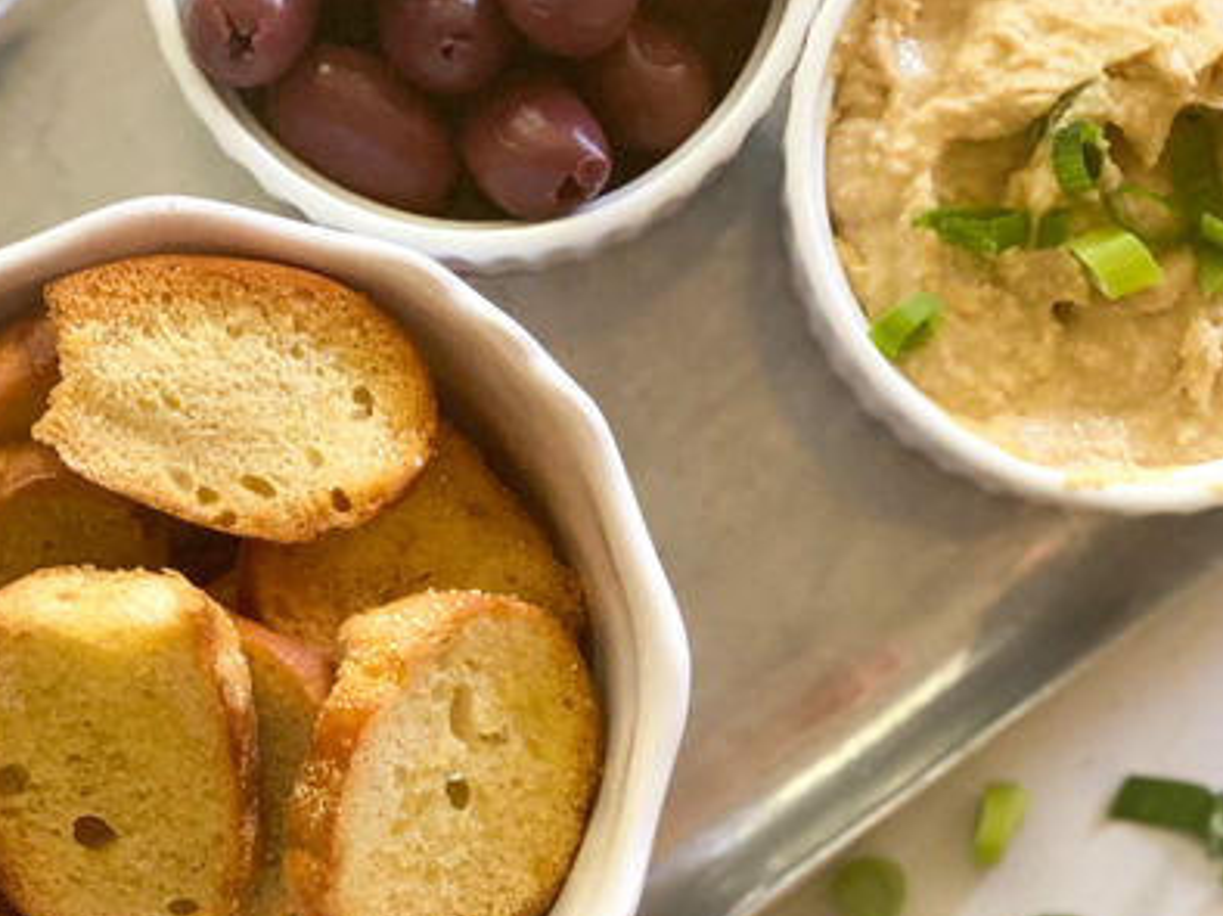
the kalamata olive located at <364, 128> distance from the hummus dip located at <1143, 66> (metres):
0.10
pixel <880, 756> vs the toasted bread crisp located at <237, 395> depth delta (metres):
0.05
distance from camera to the hummus dip located at <1143, 66> (metres):
0.38
